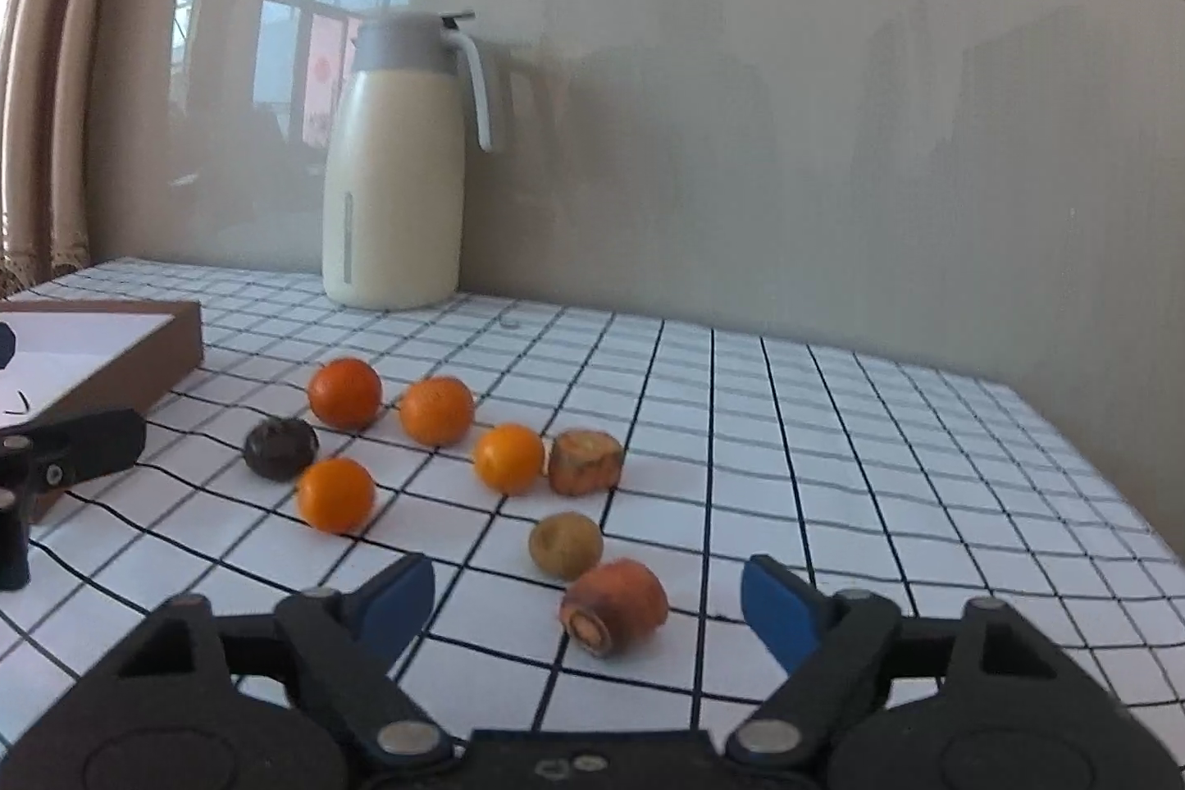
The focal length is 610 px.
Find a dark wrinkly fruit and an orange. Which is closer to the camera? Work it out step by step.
Dark wrinkly fruit: pixel (280, 450), depth ≈ 26.6 cm
Orange: pixel (435, 410), depth ≈ 30.8 cm
Depths: 26.6 < 30.8
Answer: dark wrinkly fruit
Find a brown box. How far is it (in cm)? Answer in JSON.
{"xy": [143, 373], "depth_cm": 30.3}
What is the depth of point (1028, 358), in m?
0.539
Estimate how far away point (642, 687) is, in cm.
18.9
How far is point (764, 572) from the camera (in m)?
0.124
